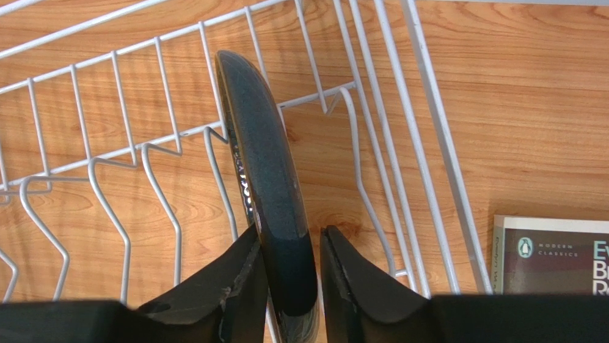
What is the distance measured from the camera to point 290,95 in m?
0.253

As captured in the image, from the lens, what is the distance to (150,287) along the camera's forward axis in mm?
261

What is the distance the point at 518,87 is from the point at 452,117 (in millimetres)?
41

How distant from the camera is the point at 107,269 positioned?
265 millimetres

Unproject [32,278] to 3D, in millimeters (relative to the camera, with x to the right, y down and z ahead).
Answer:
(-195, 77, 272)

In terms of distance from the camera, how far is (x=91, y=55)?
10.70 inches

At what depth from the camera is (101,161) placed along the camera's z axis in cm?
26.5

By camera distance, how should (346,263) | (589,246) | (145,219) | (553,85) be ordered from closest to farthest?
(346,263) < (589,246) < (553,85) < (145,219)

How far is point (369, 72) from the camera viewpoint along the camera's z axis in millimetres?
247

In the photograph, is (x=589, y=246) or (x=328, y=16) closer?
(x=589, y=246)

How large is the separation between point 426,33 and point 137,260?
238mm

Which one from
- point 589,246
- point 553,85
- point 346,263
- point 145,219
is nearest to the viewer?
point 346,263

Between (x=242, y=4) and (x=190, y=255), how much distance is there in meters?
0.168

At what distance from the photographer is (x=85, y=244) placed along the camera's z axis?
10.55 inches

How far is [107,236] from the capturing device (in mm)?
266

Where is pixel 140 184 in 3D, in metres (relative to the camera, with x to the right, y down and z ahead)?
(-0.112, 0.009, 0.265)

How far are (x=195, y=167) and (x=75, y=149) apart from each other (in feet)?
0.296

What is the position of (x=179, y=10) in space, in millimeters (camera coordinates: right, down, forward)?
(-84, -108, 265)

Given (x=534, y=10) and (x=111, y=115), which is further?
(x=111, y=115)

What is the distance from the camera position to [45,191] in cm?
27.1

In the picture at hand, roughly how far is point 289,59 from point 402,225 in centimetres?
12.7

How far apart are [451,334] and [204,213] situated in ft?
0.787
